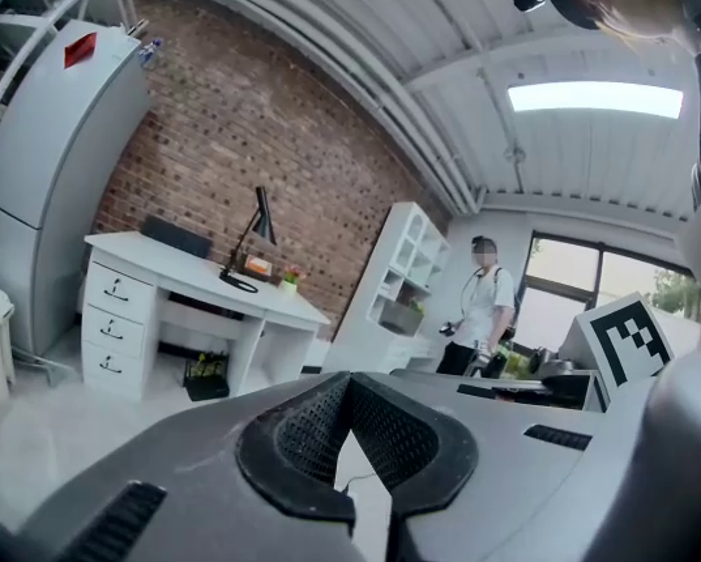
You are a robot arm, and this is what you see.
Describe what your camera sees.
Beyond the dark gripper fingers is a tilted, wide-angle view of a room with a white desk holding a black lamp, a tall refrigerator-like cabinet, a white shelf unit against a brick wall, a person in a white shirt standing near a window, and a black-and-white square marker on the right.
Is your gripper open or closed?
Partly open, fingertips nearly together
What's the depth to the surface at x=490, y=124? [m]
1.33
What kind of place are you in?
You are in an indoor room with a brick wall, white furniture and a large window.
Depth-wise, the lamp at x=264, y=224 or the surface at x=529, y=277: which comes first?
lamp at x=264, y=224
